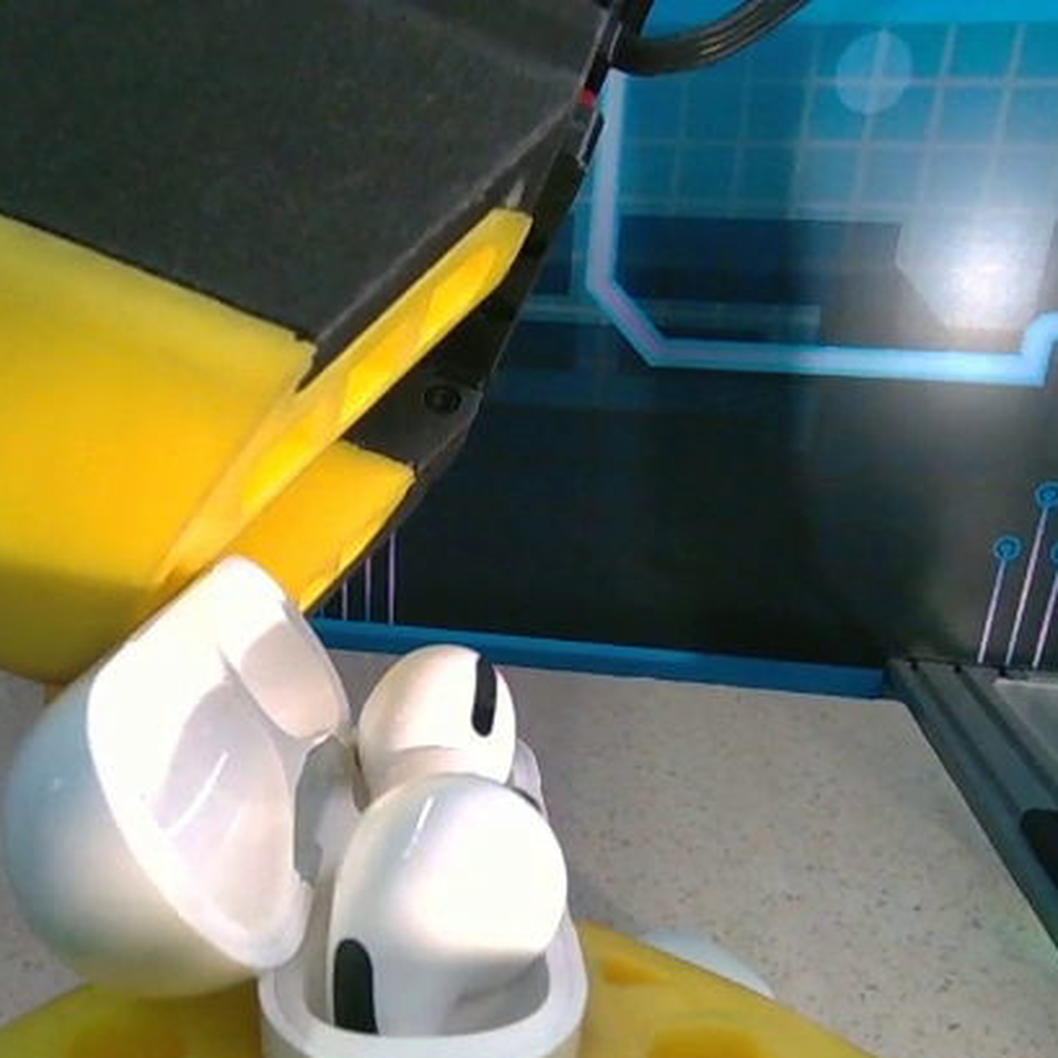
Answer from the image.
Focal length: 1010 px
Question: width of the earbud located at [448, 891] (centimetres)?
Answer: ~1.5 centimeters

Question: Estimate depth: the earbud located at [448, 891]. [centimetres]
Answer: ~6.2 centimeters

